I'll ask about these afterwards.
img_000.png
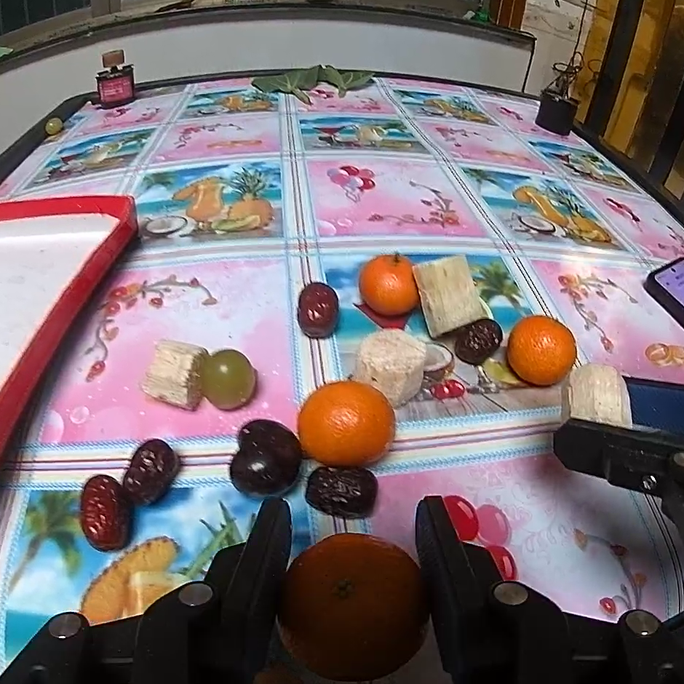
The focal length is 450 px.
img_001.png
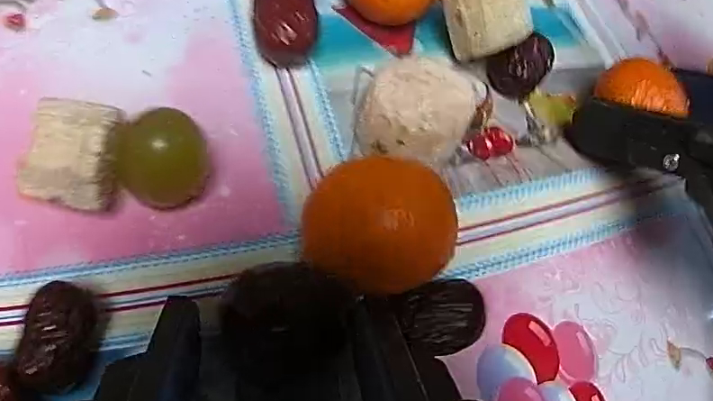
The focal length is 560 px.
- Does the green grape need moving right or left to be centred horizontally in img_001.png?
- right
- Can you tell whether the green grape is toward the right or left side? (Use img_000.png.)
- left
